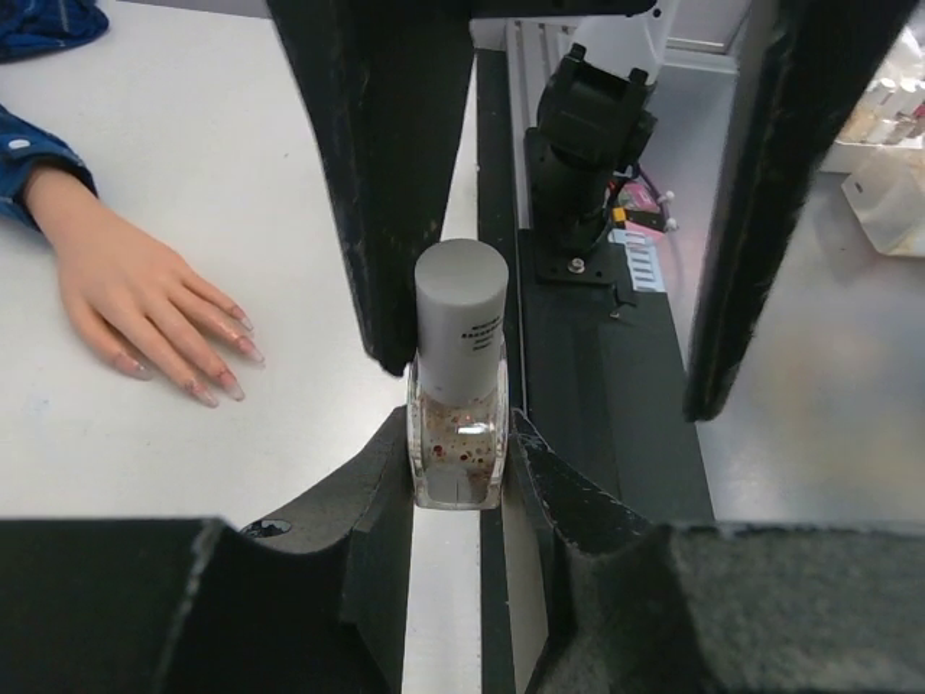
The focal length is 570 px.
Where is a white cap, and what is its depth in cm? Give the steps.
Position in the image: (460, 273)
Endpoints: (418, 322), (502, 322)
Size in pixels = 502 - 418 = 84 px
Actual size ≈ 1.4 cm
Depth = focal length * actual size / size in pixels = 570 * 1.4 / 84 = 9.5 cm
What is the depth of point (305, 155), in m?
0.53
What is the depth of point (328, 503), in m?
0.09
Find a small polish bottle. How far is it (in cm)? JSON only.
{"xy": [457, 379], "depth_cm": 10.6}
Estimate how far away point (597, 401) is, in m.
0.43
